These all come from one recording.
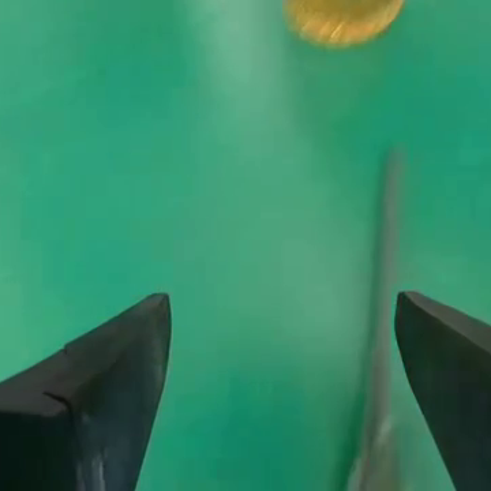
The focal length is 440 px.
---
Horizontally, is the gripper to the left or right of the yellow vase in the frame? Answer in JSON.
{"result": "left"}
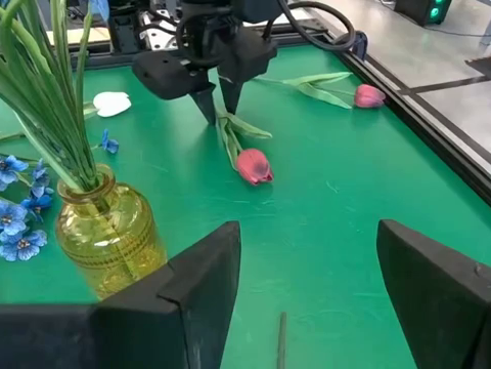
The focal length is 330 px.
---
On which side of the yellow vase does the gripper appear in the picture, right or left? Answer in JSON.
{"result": "right"}
